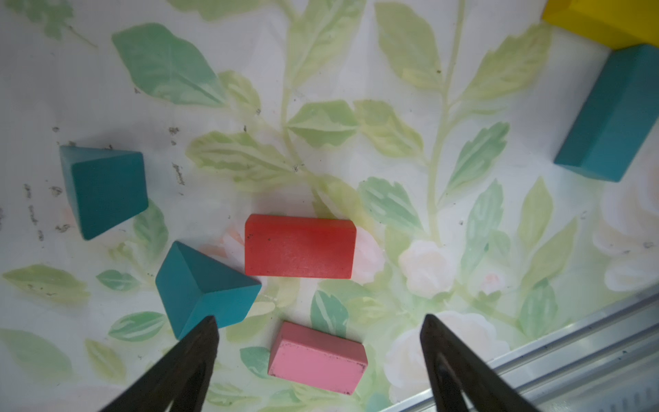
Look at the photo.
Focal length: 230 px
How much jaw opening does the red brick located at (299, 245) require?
3.2 cm
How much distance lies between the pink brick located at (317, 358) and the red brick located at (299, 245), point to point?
7.3 cm
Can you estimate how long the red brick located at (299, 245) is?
6.0 cm
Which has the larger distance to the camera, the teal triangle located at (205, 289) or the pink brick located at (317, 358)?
the pink brick
